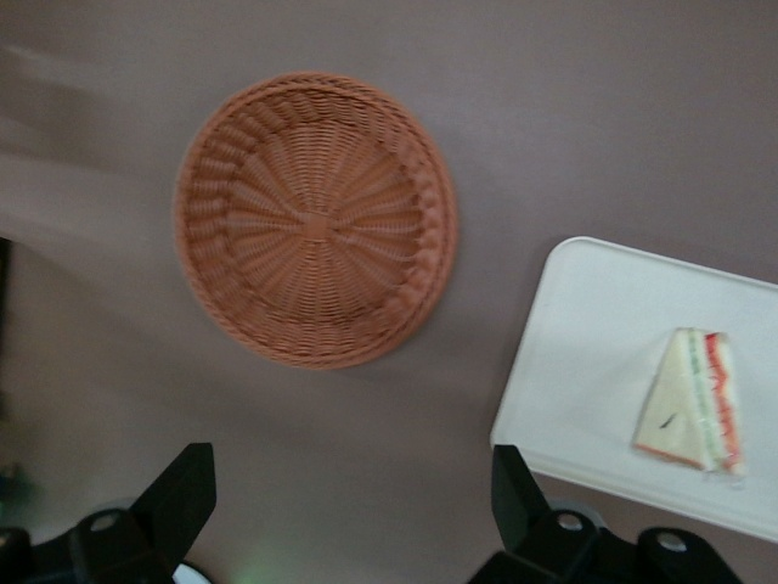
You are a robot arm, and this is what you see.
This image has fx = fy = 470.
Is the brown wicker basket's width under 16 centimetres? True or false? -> false
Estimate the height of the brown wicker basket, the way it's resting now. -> around 6.0 centimetres
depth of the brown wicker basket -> around 50.8 centimetres
